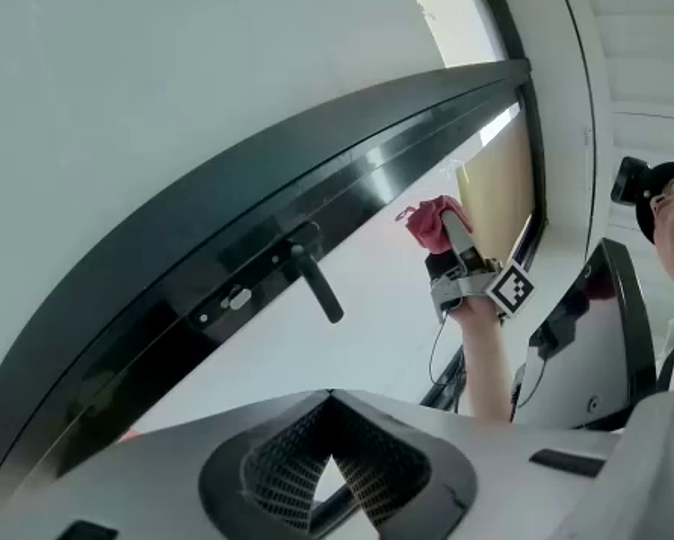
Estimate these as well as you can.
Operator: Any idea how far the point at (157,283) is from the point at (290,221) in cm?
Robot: 15.7 centimeters.
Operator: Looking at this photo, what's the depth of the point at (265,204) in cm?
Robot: 23.6 centimeters.
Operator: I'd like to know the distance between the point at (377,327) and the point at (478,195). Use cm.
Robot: 52.3 centimeters.
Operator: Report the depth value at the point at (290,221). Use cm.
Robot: 26.4 centimeters.
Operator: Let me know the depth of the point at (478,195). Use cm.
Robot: 62.3 centimeters.
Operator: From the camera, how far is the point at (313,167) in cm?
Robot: 26.0 centimeters.
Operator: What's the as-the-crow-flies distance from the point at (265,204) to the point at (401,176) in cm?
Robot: 24.2 centimeters.
